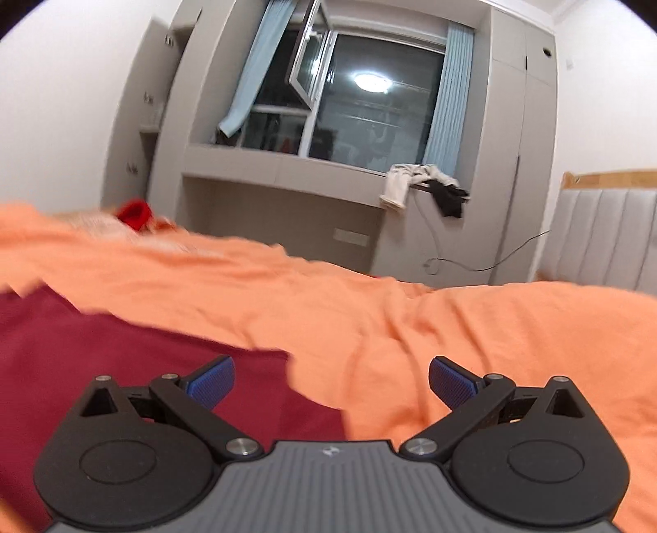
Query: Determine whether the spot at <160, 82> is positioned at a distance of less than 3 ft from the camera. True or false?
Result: False.
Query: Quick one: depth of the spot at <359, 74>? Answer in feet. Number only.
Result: 7.3
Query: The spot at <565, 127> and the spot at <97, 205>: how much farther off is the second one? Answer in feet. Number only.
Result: 0.9
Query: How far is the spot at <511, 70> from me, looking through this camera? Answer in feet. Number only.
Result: 4.5
